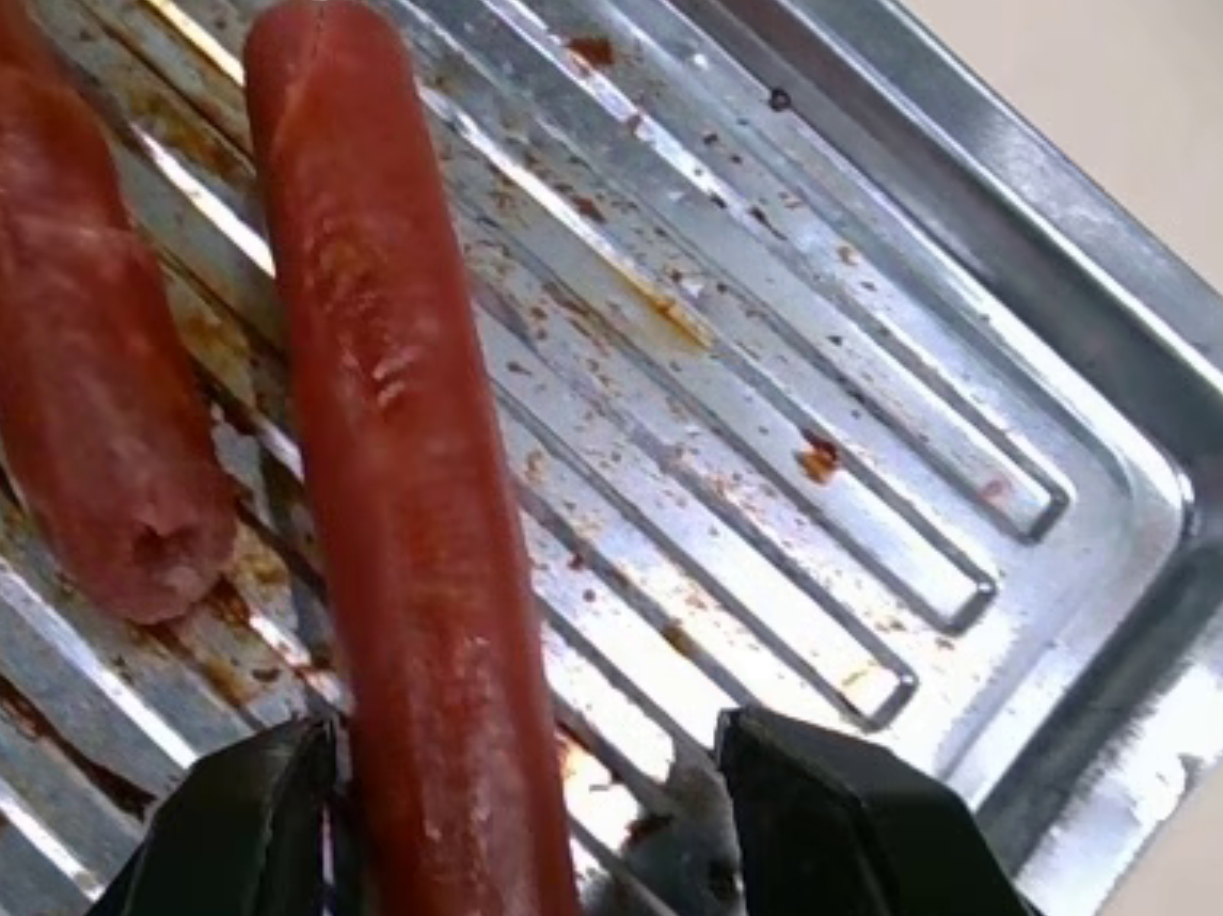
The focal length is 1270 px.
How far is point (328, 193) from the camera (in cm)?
10.9
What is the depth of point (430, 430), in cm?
10.3
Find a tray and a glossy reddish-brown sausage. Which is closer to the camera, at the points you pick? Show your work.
Tray: at (1131, 571), depth ≈ 13.1 cm
Glossy reddish-brown sausage: at (417, 571), depth ≈ 10.1 cm
Compare the depths: 10.1 < 13.1
Closer to the camera: glossy reddish-brown sausage
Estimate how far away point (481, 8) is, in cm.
13.8
